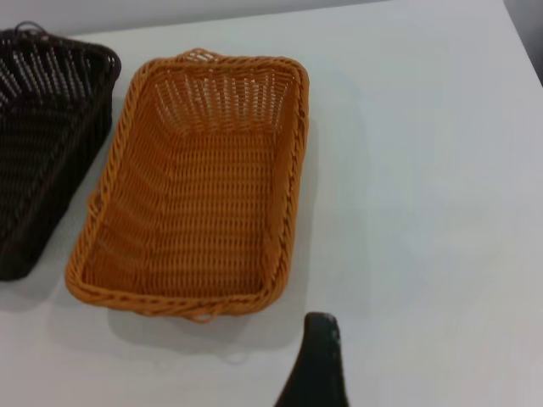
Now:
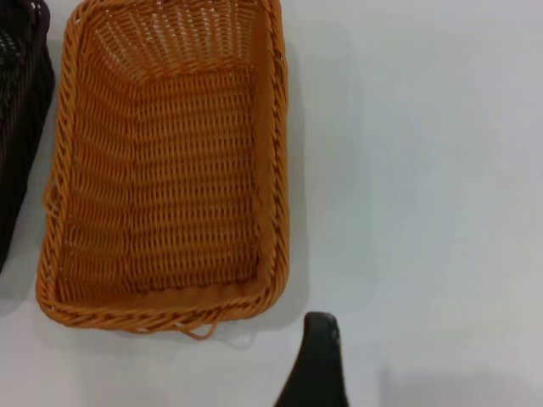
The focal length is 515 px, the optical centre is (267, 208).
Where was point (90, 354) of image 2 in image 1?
[94, 354]
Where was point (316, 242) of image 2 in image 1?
[315, 278]
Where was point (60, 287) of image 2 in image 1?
[86, 273]
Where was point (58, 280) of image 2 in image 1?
[85, 267]
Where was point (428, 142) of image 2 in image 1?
[423, 206]
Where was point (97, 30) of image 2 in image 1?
[156, 85]
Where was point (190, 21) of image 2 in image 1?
[234, 88]
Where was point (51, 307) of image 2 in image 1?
[75, 285]
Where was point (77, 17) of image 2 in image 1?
[143, 71]
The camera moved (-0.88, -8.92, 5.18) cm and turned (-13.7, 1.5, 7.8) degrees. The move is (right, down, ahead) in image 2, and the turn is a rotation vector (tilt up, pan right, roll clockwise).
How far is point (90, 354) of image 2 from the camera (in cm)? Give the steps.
In image 1: (94, 354)
Lens distortion: small
With the camera's turn undone = (94, 354) rotated by (13.7, -1.5, -7.8) degrees = (99, 250)
Shift in y = 250 - 354 = -104 px
Pixels from centre = 250 - 208 = 42 px
Depth = (focal length · move down - pixels from centre · move ahead) / shift = (515 · (-8.92) - 42 · 5.18) / (-104) = (-4593.8 - 217.56) / (-104) = -4811.36 / (-104) = 46.3 cm
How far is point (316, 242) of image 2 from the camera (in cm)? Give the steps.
In image 1: (315, 278)
Lens distortion: small
With the camera's turn undone = (315, 278) rotated by (13.7, -1.5, -7.8) degrees = (302, 148)
Shift in y = 148 - 242 = -94 px
Pixels from centre = 148 - 208 = -60 px
Depth = (focal length · move down - pixels from centre · move ahead) / shift = (515 · (-8.92) - (-60) · 5.18) / (-94) = (-4593.8 - (-310.8)) / (-94) = -4283 / (-94) = 45.6 cm
